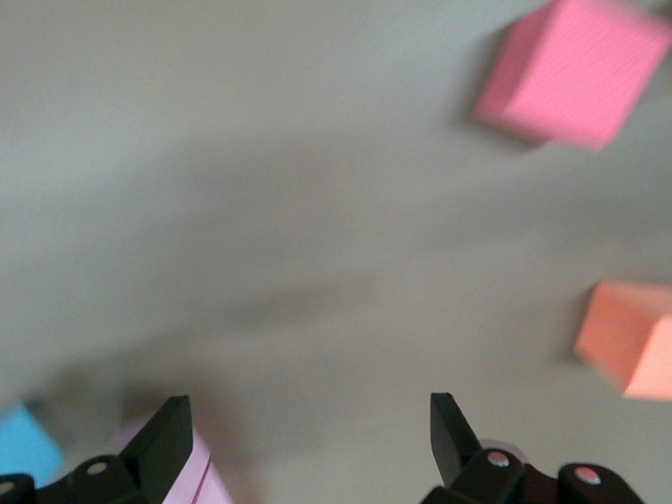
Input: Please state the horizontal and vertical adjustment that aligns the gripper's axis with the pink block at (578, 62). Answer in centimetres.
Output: 14.1 centimetres right, 15.6 centimetres up
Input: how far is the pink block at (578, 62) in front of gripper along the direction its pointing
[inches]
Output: 2.8 inches
